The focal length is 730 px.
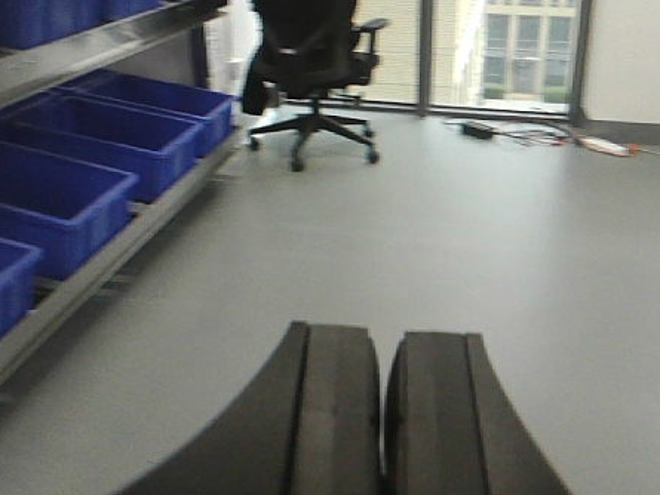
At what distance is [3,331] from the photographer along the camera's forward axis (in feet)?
5.09

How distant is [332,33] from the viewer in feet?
9.92

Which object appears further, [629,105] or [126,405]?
[629,105]

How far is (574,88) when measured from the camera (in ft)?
11.91

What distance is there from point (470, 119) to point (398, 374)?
3891 millimetres

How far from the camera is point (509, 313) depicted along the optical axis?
6.665 feet

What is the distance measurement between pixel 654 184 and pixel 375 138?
1298 mm

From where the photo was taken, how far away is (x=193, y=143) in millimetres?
2475

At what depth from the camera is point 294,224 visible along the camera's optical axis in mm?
2619

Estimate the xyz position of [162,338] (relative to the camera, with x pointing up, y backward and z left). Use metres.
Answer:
(-0.235, -1.934, 0.431)

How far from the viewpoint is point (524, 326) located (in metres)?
1.96

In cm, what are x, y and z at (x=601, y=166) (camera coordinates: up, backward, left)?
(35.5, -316.0, -119.2)

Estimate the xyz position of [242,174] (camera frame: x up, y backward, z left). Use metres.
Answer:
(0.311, -3.116, 0.369)

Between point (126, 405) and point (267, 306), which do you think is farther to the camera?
point (267, 306)

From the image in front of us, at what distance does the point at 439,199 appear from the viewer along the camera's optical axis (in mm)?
2821

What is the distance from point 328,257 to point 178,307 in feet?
1.72

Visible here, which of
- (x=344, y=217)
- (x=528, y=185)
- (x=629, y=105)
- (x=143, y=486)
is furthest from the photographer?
(x=629, y=105)

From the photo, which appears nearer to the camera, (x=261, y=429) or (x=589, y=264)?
(x=261, y=429)

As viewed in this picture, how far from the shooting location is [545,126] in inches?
146.41

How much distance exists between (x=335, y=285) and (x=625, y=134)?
2069 millimetres

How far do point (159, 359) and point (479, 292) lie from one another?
36.04 inches

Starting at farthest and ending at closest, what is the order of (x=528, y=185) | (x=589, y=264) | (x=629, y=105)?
(x=629, y=105) → (x=528, y=185) → (x=589, y=264)

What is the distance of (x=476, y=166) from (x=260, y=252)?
4.013 ft
